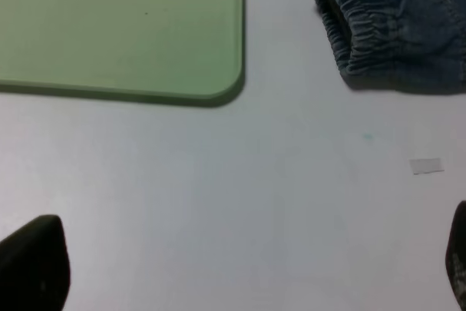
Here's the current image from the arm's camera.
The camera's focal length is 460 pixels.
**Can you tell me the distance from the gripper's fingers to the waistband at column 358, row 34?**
approximately 298 millimeters

